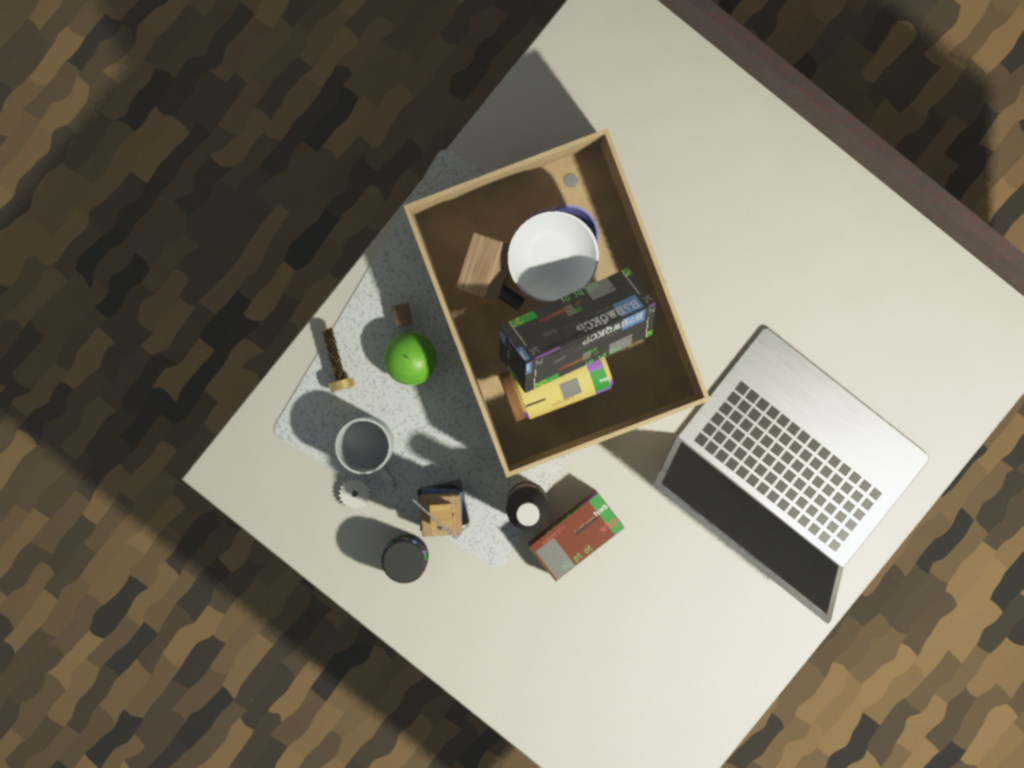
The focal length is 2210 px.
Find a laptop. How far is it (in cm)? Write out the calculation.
Pixel: (788, 470)
Endpoints: (705, 402), (870, 533)
Span in pixels = √((870 − 705)² + (533 − 402)²) = 211 px
Physical span ≈ 30.7 cm
Depth = focal length × physical span / span in pixels = 2210 × 30.7 / 211 = 321.5 cm
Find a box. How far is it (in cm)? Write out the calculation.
Pixel: (575, 535)
Endpoints: (541, 562), (610, 508)
Span in pixels = √((610 − 541)² + (562 − 508)²) = 88 px
Physical span ≈ 12.4 cm
Depth = focal length × physical span / span in pixels = 2210 × 12.4 / 88 = 311.4 cm
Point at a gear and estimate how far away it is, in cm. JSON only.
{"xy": [350, 497], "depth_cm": 319.6}
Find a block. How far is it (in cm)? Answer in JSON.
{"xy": [455, 514], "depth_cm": 303.6}
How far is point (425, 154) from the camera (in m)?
3.820
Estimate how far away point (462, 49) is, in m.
3.816
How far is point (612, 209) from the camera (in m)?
3.198
